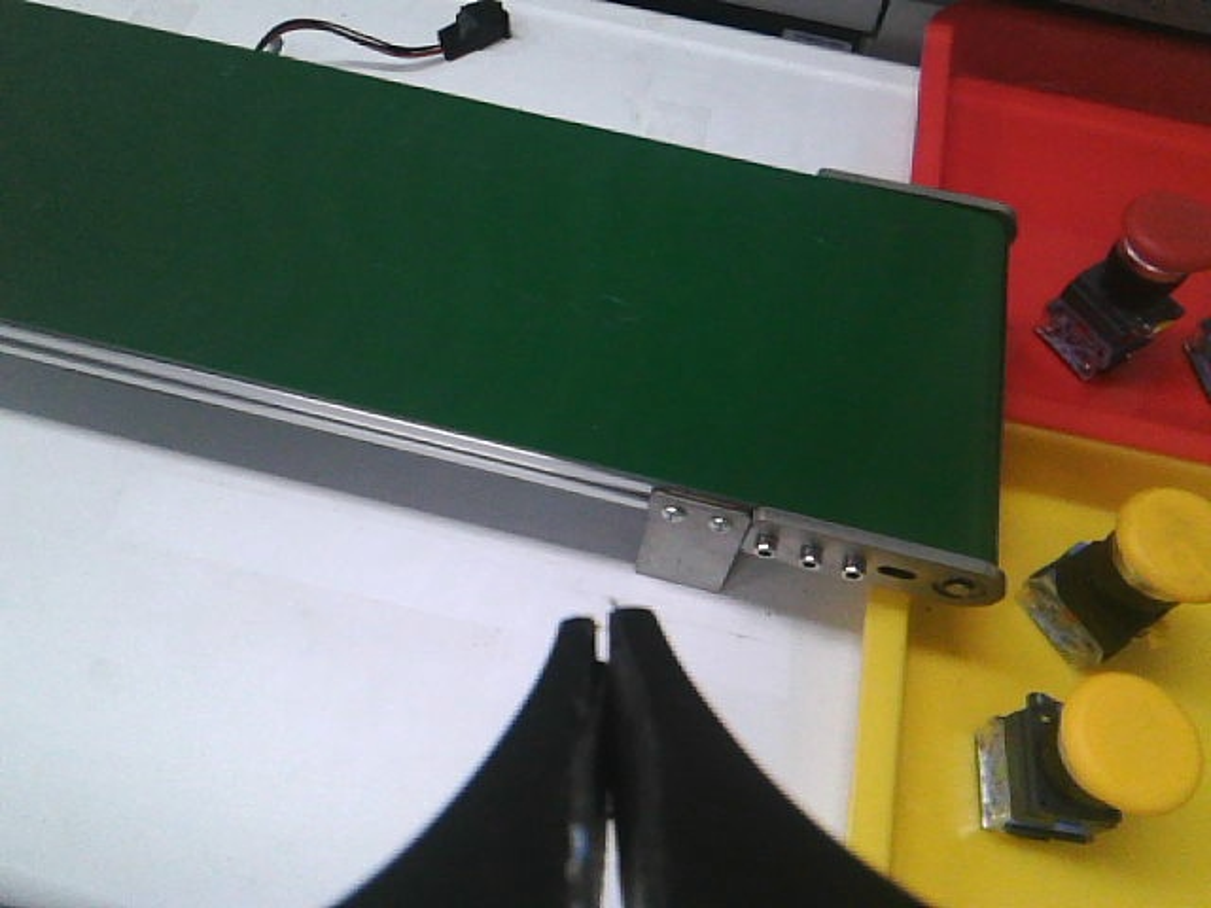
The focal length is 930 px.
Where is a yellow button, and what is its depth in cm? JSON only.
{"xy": [1128, 742], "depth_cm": 25.8}
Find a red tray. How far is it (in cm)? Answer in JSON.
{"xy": [1056, 114], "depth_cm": 49.1}
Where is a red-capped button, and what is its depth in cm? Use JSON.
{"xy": [1166, 226], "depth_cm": 35.0}
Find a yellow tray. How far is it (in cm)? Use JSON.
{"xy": [948, 670], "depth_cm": 34.2}
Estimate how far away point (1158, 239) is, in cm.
34.8
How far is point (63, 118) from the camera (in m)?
0.36
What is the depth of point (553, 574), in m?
0.35
